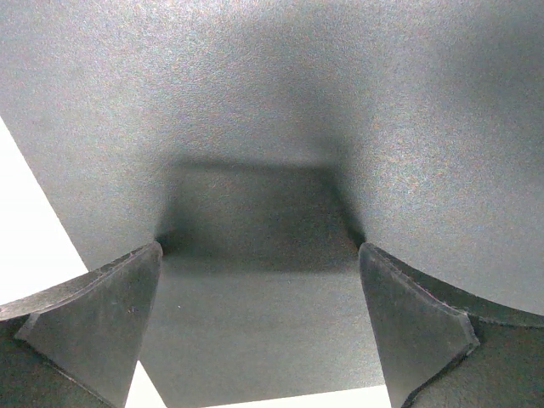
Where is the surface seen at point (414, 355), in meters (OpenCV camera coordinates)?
(0.039, 0.041, 0.092)

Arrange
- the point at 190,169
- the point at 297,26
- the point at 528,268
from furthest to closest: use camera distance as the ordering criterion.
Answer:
1. the point at 528,268
2. the point at 190,169
3. the point at 297,26

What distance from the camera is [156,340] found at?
0.592 ft

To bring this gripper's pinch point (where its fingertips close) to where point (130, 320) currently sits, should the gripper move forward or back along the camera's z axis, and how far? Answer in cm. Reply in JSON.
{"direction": "back", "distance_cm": 3.2}

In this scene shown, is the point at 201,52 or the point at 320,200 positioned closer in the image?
the point at 201,52

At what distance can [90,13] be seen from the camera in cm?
11.0

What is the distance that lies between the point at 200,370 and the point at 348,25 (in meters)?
0.19

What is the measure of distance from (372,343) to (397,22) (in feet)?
0.51

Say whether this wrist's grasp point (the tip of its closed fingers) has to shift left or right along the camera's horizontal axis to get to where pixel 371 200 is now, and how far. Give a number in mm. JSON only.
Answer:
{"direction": "right", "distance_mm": 48}

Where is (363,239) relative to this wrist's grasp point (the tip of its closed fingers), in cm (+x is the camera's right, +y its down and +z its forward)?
(4.7, -0.5, 0.1)

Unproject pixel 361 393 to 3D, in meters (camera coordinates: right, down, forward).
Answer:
(0.053, 0.113, 0.202)

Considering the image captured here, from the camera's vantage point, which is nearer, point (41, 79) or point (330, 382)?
point (41, 79)

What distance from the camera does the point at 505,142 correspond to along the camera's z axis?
0.425ft

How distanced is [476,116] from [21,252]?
0.20 metres

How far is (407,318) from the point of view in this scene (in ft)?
0.32

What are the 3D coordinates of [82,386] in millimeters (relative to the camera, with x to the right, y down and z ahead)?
(-52, 48, 89)

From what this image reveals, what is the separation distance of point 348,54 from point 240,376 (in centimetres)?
17.8

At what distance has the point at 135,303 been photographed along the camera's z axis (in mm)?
121

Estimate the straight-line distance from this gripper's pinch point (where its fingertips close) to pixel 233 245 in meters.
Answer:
0.01

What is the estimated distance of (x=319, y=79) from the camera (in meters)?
0.12

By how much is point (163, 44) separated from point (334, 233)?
0.10m

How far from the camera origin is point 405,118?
125 mm

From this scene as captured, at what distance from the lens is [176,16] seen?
0.361ft

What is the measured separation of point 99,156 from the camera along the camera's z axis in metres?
0.13

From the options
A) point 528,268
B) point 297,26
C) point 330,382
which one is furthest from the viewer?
point 330,382

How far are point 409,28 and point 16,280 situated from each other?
0.668ft

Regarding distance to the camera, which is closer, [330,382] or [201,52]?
[201,52]
